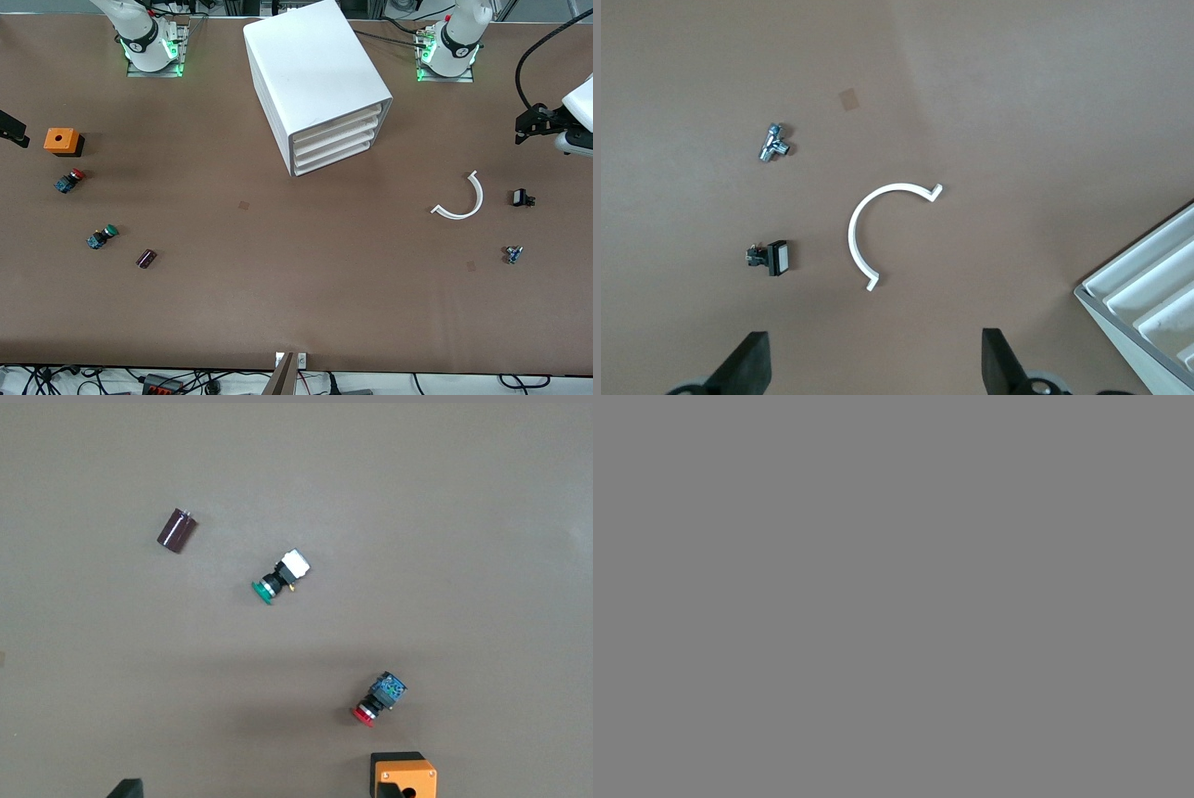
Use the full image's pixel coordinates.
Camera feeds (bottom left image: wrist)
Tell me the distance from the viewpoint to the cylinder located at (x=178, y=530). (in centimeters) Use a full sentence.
From where the picture was taken, the cylinder located at (x=178, y=530) is about 51.6 centimeters away.
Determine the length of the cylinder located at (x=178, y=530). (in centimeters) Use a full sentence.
Along its longest axis, the cylinder located at (x=178, y=530) measures 5.3 centimeters.
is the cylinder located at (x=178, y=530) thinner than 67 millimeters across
Yes.
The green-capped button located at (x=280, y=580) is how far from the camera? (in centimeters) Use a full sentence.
The distance between the lens and the green-capped button located at (x=280, y=580) is 53.6 centimeters.
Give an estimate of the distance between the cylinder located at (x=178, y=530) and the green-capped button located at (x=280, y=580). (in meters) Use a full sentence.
Between the cylinder located at (x=178, y=530) and the green-capped button located at (x=280, y=580), the distance is 0.147 meters.
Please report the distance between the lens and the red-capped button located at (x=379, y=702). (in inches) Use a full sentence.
Measured from the camera, the red-capped button located at (x=379, y=702) is 22.2 inches away.
